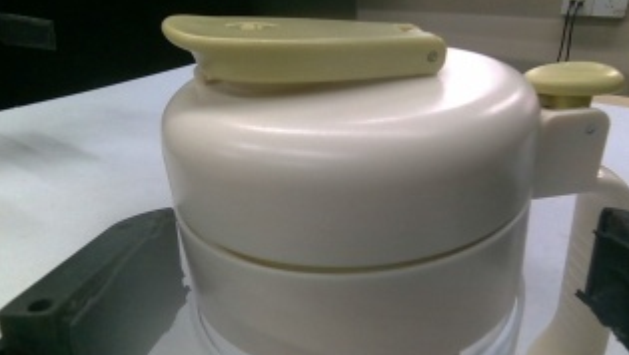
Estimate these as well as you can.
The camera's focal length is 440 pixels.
point-to-point distance the surface at (96, 150)–the surface at (182, 354):
0.262m
proximity winner the surface at (158, 272) vs the surface at (522, 64):
the surface at (158, 272)
farther from viewpoint the surface at (194, 194) vs the surface at (96, 150):
the surface at (96, 150)
shallower of the surface at (522, 32) and the surface at (182, 354):
the surface at (182, 354)
estimated depth of the surface at (136, 260):
0.071m
